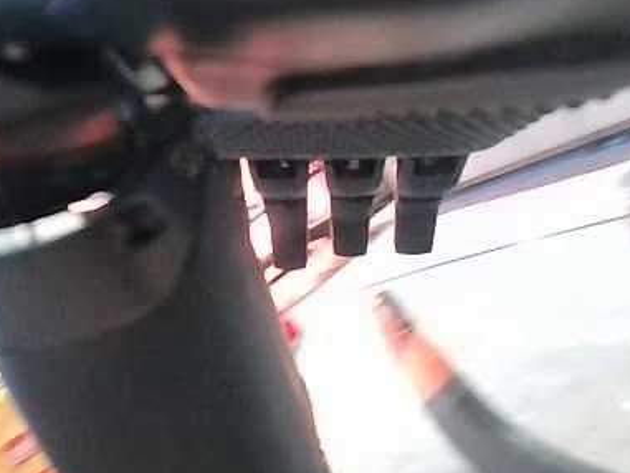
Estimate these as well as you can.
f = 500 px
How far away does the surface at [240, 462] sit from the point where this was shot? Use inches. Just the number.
2.5
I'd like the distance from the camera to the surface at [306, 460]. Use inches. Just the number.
2.9
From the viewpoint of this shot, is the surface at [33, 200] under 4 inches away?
Yes.
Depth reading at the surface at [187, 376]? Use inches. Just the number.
2.2
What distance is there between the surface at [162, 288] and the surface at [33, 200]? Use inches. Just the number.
0.6
